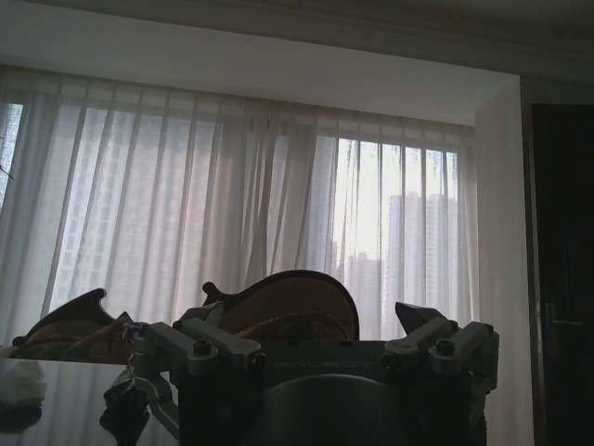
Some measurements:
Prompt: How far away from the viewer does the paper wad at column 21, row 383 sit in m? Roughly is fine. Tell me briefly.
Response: Close to 0.4 m.

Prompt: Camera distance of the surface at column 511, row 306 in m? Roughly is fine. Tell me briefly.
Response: That's 1.9 m.

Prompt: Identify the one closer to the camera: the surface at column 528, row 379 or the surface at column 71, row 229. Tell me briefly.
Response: The nearer one is the surface at column 528, row 379.

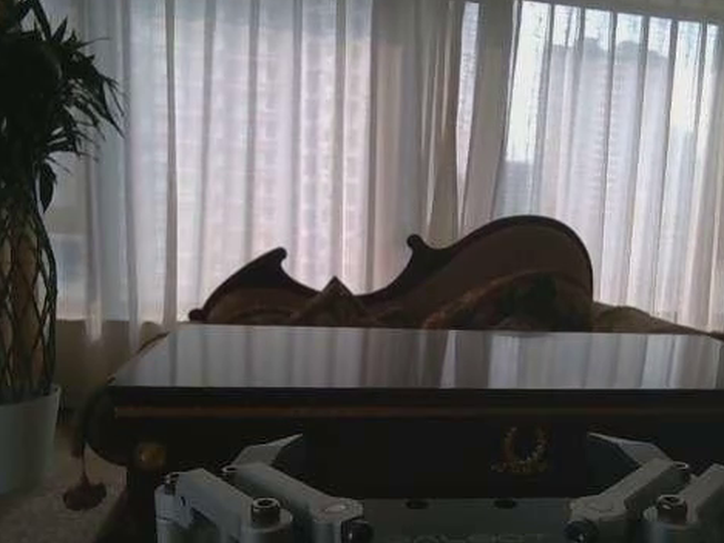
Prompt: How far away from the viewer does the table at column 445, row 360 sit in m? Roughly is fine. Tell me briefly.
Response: Close to 1.0 m.

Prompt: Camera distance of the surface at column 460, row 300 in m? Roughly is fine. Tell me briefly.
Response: That's 2.4 m.

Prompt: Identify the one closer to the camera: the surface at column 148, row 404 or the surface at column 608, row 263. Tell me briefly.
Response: The nearer one is the surface at column 148, row 404.

